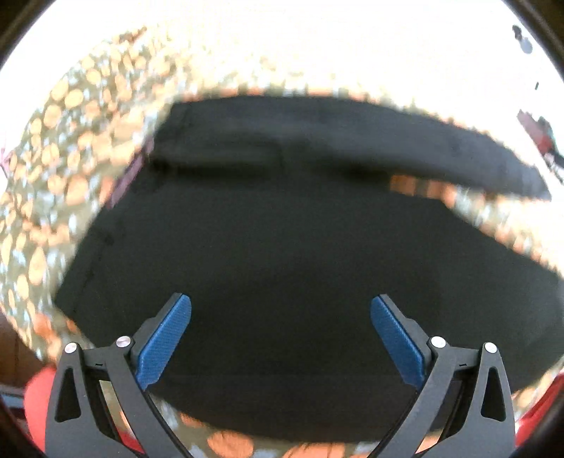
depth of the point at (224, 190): 170 millimetres
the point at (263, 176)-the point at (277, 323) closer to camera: the point at (277, 323)
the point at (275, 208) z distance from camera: 160 millimetres
